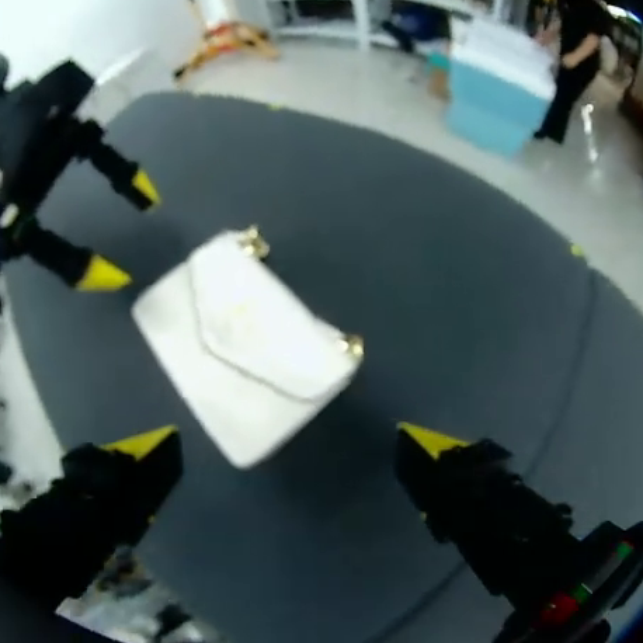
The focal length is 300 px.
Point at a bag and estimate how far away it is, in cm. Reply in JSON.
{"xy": [246, 341], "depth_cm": 25.6}
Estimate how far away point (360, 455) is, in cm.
25.7
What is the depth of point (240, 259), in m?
0.291
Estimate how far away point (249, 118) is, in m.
0.468
